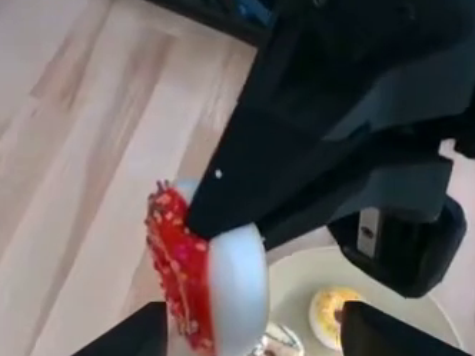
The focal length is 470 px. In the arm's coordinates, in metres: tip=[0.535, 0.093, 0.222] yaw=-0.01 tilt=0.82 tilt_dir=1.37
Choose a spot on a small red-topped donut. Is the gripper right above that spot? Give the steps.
Small red-topped donut: pixel (195, 285)
Spot straight below the gripper: (266, 328)
Gap right in the image ~ -0.018 m
Gap up in the image ~ 0.008 m
Image right, in the arm's axes = (cos(yaw), sin(yaw)) = (cos(-0.01), sin(-0.01)) = (1.000, -0.010)
Image up, in the arm's axes = (-sin(yaw), cos(yaw)) = (0.010, 1.000)
Move = gap right * image right + gap up * image up = -0.018 * (1.000, -0.010) + 0.008 * (0.010, 1.000) = (-0.018, 0.008) m
Goal = tip + move = (0.535, 0.093) + (-0.018, 0.008) = (0.517, 0.101) m
Length of the move = sqrt((-0.018)**2 + 0.008**2) = 0.01970 m
Lined up (within 0.02 m)? 0.01970 < 0.02, so yes
